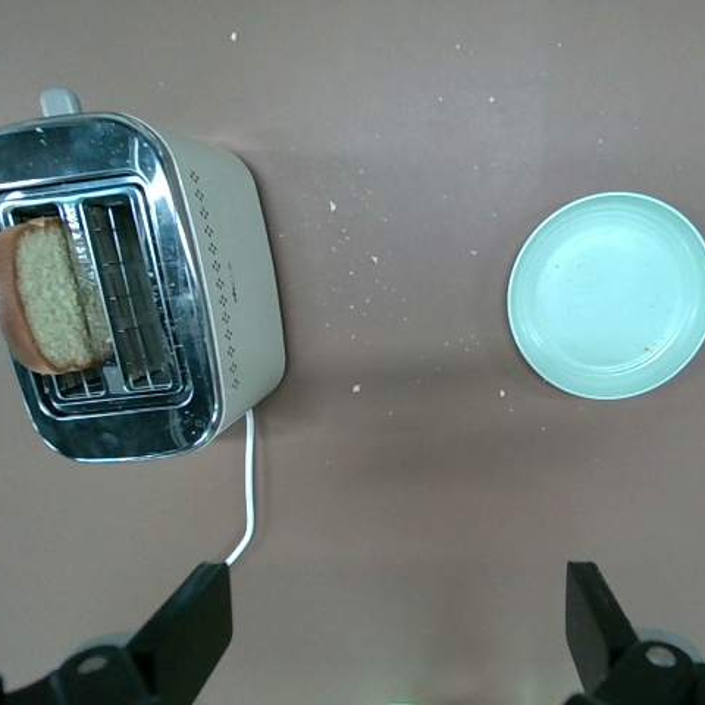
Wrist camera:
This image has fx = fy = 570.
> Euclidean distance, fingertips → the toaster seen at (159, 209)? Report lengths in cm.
32.8
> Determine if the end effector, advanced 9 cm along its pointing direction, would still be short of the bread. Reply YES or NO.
YES
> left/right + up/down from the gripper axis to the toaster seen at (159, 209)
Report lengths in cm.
17.9 to the left, 14.4 up
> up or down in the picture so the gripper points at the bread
up
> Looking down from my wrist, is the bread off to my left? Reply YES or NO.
YES
